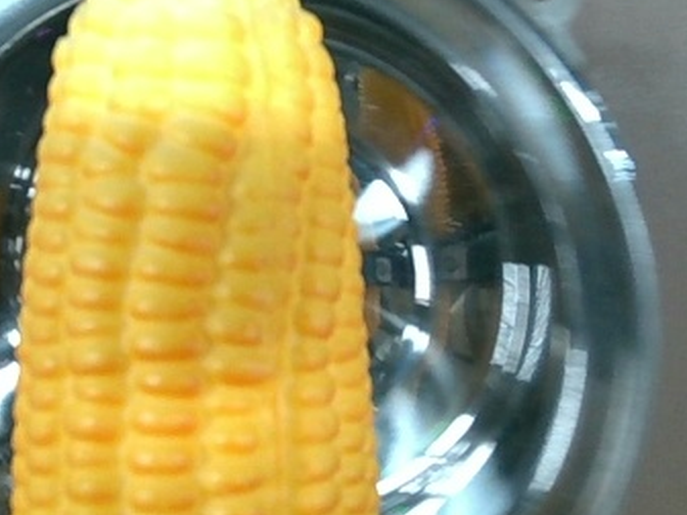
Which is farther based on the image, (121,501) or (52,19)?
(52,19)

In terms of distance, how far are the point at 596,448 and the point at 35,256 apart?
0.536ft

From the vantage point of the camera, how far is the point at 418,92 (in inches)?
8.67

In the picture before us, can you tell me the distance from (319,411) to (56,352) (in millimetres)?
32

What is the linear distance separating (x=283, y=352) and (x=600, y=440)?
143 mm

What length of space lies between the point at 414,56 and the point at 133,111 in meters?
0.134

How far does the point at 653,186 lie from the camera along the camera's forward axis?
32.5 centimetres

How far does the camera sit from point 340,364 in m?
0.099

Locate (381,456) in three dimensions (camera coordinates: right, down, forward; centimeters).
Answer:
(1.2, 6.3, 25.3)

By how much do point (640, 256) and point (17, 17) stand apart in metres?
0.181

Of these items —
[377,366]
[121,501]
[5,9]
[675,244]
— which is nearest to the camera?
[121,501]

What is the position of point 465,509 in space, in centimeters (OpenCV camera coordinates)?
(3.4, 7.2, 23.2)

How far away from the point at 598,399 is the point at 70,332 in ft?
0.516

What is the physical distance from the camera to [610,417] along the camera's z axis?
0.685 feet

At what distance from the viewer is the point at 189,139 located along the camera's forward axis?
0.290 feet

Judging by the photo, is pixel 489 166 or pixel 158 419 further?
pixel 489 166

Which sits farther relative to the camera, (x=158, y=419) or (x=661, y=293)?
(x=661, y=293)

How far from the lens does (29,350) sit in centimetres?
9.2

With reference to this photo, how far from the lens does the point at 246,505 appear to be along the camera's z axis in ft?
0.290

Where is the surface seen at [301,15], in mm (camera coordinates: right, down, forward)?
(-6, -32, 103)

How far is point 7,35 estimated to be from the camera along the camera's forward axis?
219 mm

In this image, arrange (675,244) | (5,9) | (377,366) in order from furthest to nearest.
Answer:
(675,244) → (377,366) → (5,9)

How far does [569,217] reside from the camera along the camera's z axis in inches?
8.11
